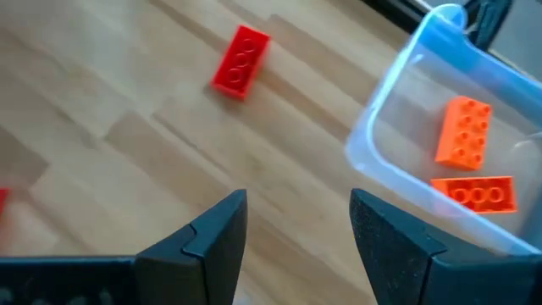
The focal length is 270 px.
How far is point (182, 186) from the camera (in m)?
0.254
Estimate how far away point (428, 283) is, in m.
0.060
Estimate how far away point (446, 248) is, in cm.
6.1
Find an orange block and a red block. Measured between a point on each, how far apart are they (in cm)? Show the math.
Orange block: at (463, 135), depth ≈ 25.3 cm
Red block: at (243, 58), depth ≈ 25.3 cm
Difference across the image ≈ 21.7 cm
Depth difference = 25.3 − 25.3 = 0.0 cm
Straight-line distance = √(difference across the image² + depth difference²) = √(21.7² + 0.0²) = 21.7 cm
